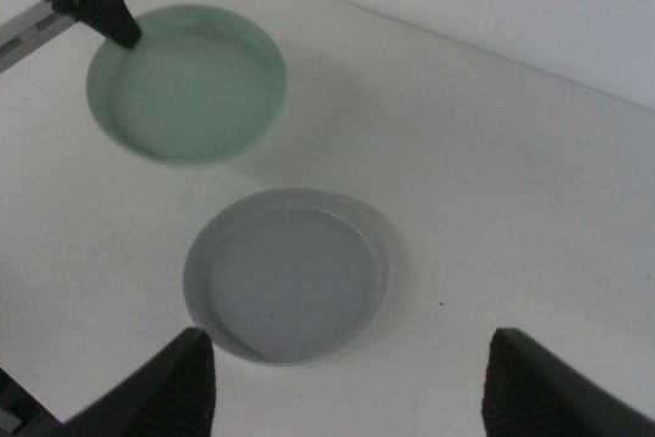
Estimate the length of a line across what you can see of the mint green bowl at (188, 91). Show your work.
Actual size ≈ 18.5 cm
Edge pixels: (87, 83), (285, 83)
Size in the image = 285 − 87 = 198 px
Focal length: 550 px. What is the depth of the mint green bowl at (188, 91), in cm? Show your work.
Distance from the camera = focal length × actual size / size in the image = 550 × 18.5 / 198 = 51.4 cm
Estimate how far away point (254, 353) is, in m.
0.457
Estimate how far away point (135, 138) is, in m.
0.515
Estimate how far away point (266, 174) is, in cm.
58.4
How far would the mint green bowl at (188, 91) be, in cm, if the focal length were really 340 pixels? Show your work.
Distance from the camera = focal length × actual size / size in the image = 340 × 18.5 / 198 = 31.8 cm
